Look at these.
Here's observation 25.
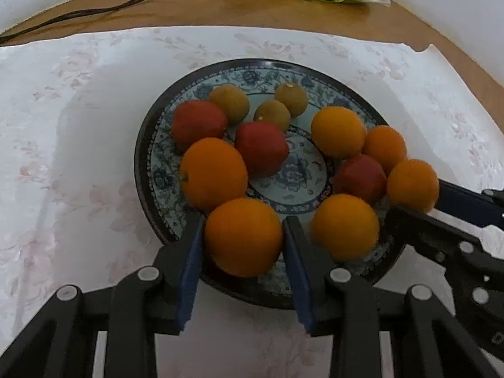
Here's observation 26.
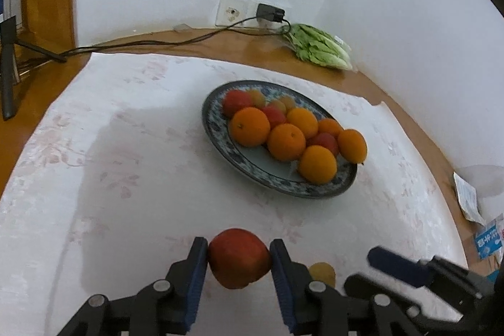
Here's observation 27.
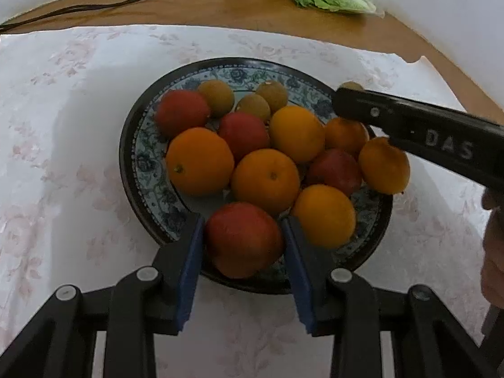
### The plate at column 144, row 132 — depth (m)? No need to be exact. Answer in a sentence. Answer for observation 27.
The plate at column 144, row 132 is at a depth of 0.16 m.

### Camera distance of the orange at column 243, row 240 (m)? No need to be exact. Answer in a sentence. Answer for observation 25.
Along the camera's viewing axis, the orange at column 243, row 240 is 0.10 m out.

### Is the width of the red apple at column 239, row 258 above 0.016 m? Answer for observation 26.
yes

